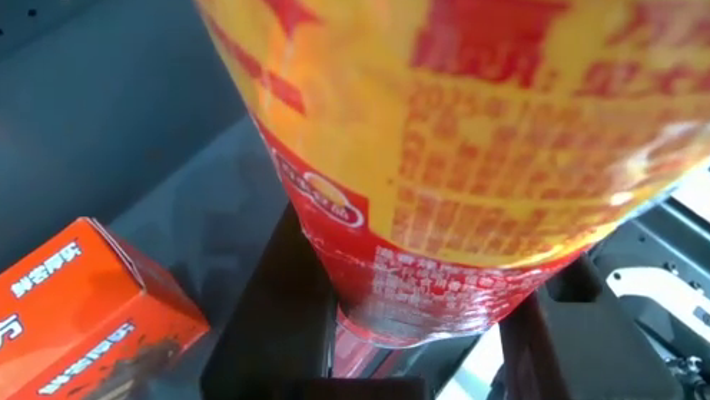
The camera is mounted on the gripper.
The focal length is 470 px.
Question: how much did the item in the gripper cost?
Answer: Can't tell from the photo.

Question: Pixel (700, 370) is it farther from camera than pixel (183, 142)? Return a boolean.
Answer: True

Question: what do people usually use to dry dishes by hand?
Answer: A dish towel.

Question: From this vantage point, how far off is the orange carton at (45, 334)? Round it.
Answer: 15 cm

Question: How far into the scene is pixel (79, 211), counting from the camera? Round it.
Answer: 28 cm

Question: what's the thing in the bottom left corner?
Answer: It's an orange-red box with white lettering on it.

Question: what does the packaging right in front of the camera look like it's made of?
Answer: It looks like shiny printed plastic.

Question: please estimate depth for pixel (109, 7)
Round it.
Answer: 34 cm

